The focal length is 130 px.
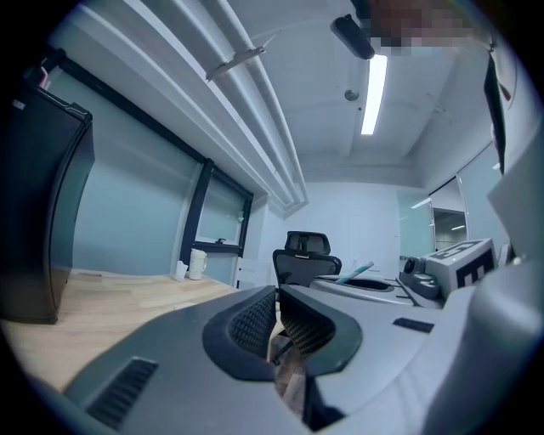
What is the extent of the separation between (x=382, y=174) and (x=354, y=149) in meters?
0.892

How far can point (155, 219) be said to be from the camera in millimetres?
818

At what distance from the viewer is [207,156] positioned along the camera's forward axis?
3.757 feet

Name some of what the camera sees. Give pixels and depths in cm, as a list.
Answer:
- straw (356, 273): 11.5 cm

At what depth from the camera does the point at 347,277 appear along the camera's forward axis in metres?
0.119

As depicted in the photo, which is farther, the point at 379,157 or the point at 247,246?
the point at 379,157

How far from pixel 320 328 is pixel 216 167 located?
1.537 metres

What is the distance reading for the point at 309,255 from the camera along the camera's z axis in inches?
32.58

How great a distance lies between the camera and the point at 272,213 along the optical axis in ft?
7.228

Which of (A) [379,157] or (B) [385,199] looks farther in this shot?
(A) [379,157]

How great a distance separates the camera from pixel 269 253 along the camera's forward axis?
2.123 meters

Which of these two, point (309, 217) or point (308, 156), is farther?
point (308, 156)

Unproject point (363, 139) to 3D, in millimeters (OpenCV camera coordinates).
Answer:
(1980, -1748, 2238)

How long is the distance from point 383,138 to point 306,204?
7.602 ft

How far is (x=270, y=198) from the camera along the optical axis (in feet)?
6.712

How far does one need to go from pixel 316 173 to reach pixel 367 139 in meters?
1.426

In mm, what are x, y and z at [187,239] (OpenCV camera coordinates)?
(-785, 190, 1023)

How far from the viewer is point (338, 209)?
2.422 m
